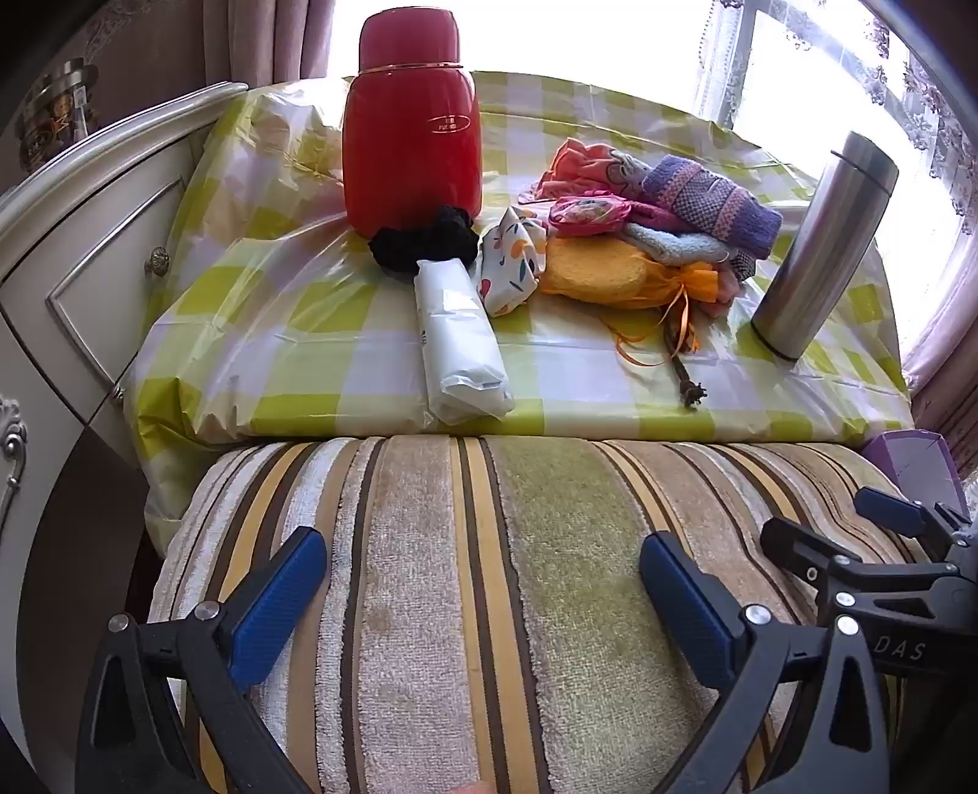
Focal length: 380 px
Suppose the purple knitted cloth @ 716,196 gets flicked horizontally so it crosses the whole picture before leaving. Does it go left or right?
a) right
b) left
b)
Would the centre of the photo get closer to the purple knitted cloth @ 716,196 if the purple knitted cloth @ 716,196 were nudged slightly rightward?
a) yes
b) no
b)
